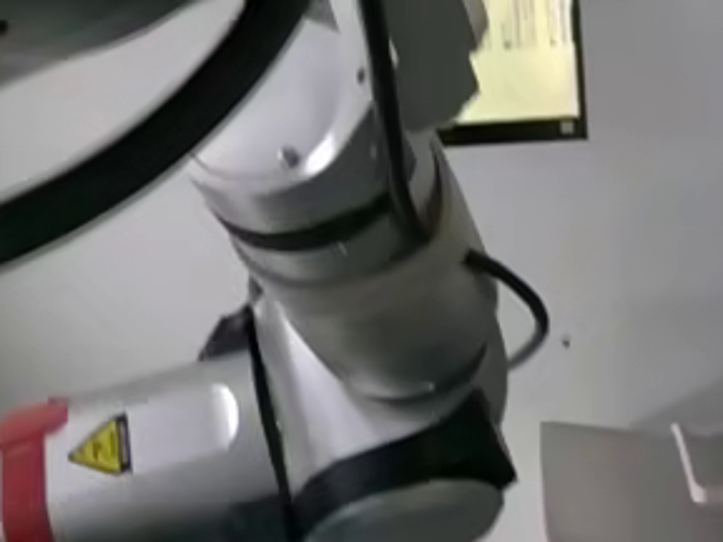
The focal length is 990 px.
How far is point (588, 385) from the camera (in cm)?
290.1
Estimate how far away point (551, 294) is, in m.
2.734
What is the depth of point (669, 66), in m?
2.330
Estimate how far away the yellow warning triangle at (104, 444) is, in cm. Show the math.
Real size ≈ 2.0 cm
Edges: (81, 444), (129, 444)
Size in pixels = 129 − 81 = 48 px
Distance = focal length × real size / size in pixels = 990 × 2.0 / 48 = 41.2 cm
